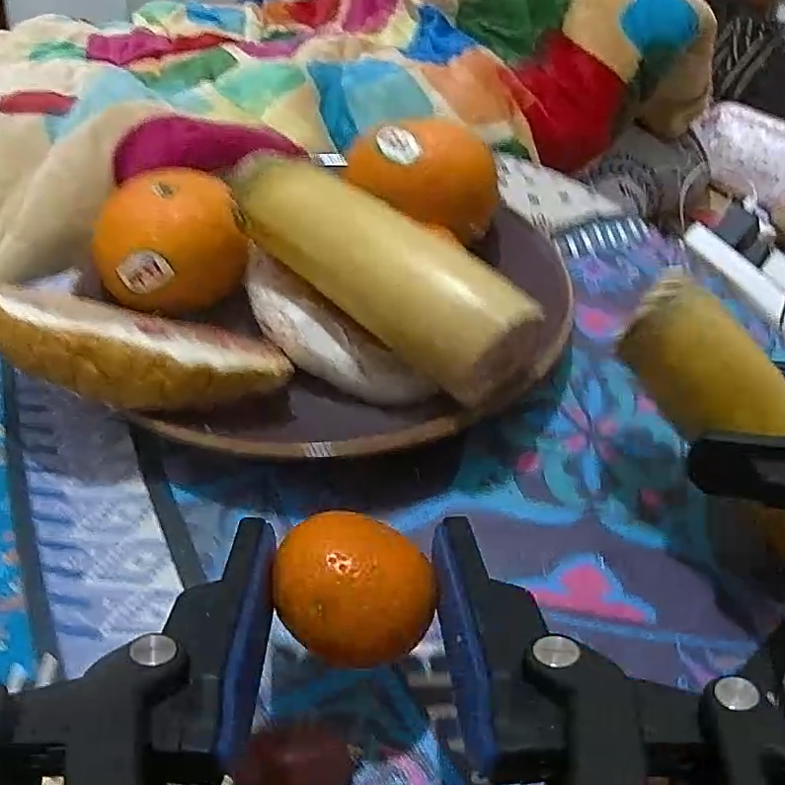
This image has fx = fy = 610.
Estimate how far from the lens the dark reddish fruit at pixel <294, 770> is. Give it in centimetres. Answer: Looks like 10.7 centimetres.
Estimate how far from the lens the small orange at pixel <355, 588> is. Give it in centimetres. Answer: Looks like 10.1 centimetres.
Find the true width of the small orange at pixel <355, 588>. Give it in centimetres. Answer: Something like 3.2 centimetres.
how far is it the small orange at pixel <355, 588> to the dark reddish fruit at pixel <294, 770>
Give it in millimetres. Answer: The distance is about 47 millimetres.
